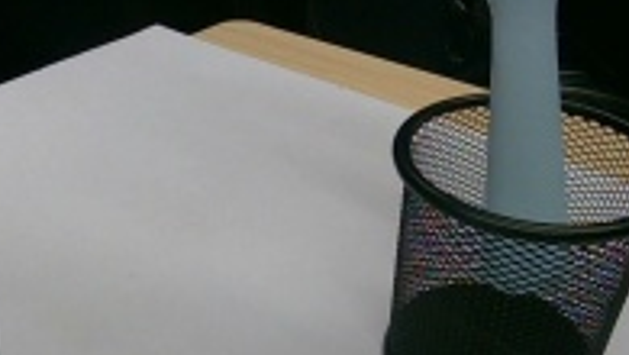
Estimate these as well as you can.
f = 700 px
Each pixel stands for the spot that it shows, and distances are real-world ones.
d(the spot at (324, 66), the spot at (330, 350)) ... 331 mm
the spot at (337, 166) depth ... 416 mm
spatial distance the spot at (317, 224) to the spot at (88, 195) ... 132 mm
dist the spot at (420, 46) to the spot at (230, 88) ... 1204 mm
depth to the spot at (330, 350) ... 290 mm
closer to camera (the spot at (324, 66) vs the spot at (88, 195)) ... the spot at (88, 195)
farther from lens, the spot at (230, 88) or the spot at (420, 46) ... the spot at (420, 46)
